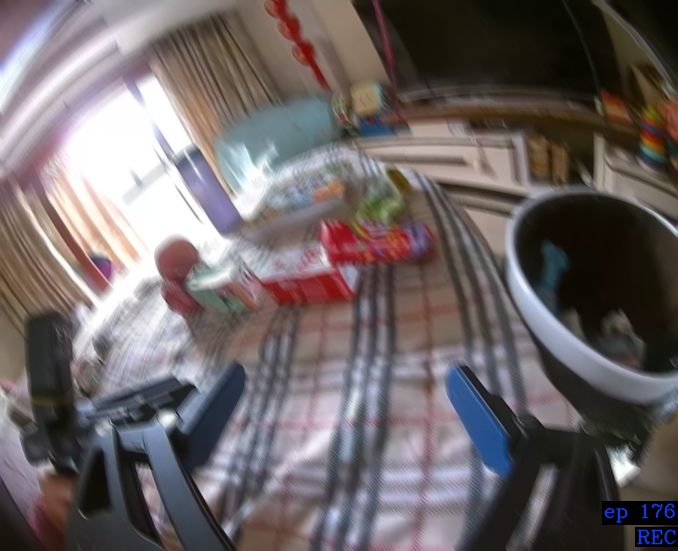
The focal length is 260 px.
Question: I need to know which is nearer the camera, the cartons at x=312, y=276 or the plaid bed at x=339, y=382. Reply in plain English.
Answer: The plaid bed is closest.

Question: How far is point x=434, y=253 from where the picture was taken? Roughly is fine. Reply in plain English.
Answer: 8 inches, roughly.

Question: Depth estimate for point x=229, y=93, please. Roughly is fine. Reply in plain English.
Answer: It's 67 inches away.

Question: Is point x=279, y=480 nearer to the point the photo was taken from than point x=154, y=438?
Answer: No.

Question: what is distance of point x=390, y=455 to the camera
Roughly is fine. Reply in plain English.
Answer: Approximately 5 inches.

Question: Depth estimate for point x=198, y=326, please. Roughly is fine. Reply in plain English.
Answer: Point x=198, y=326 sits about 11 inches away.

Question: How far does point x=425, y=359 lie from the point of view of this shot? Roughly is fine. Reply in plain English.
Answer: Close to 6 inches.

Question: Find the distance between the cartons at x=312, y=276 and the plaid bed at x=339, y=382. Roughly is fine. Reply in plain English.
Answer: I get 3 inches.

